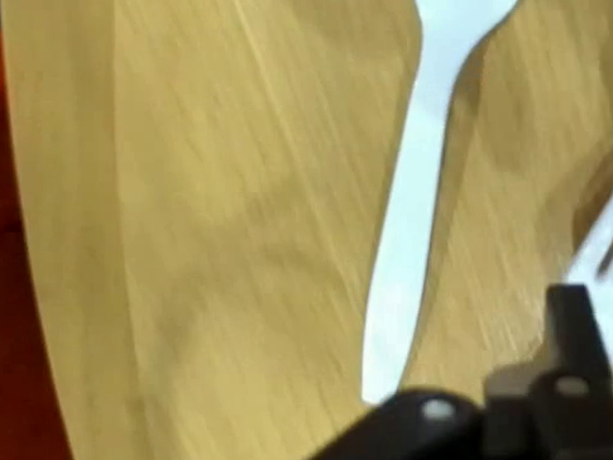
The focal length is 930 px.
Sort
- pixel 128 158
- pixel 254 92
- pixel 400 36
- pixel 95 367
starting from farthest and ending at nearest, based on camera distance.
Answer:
pixel 95 367 > pixel 128 158 > pixel 254 92 > pixel 400 36

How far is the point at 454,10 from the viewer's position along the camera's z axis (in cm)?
18.6

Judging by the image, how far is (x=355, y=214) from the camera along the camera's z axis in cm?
22.3

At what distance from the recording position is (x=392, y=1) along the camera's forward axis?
19.4 centimetres

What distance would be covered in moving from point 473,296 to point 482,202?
0.026m

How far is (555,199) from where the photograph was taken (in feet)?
0.654

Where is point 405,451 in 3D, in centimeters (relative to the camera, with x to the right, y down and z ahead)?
(1.2, 2.7, 11.0)

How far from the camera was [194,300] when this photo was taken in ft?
0.843

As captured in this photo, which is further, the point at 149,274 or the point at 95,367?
the point at 95,367

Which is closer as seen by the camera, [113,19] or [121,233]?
[113,19]

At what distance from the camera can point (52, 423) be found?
0.584 m

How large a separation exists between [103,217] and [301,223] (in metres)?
0.057

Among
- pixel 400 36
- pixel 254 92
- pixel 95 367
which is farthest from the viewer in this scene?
pixel 95 367

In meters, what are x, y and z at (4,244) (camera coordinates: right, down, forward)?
(-0.165, 0.009, 0.559)

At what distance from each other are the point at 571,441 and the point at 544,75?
10.1 centimetres

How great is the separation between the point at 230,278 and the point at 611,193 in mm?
103

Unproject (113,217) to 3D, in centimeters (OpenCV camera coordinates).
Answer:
(-4.9, -0.3, 25.5)

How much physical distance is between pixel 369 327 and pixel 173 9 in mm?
88

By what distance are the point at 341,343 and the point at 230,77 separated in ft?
0.241

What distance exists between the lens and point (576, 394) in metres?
0.120

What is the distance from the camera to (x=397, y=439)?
4.46 inches

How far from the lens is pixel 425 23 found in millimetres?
190
